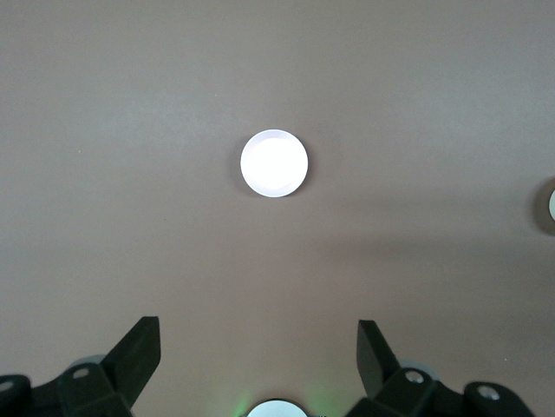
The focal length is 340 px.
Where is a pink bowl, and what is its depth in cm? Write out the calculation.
Position in the image: (274, 163)
Edges: (240, 163), (308, 163)
Size in pixels = 308 - 240 = 68 px
True size ~ 12.5 cm
Distance = focal length * true size / size in pixels = 340 * 12.5 / 68 = 62.5 cm
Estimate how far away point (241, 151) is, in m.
0.640
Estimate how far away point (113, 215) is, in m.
0.665
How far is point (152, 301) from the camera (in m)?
0.694
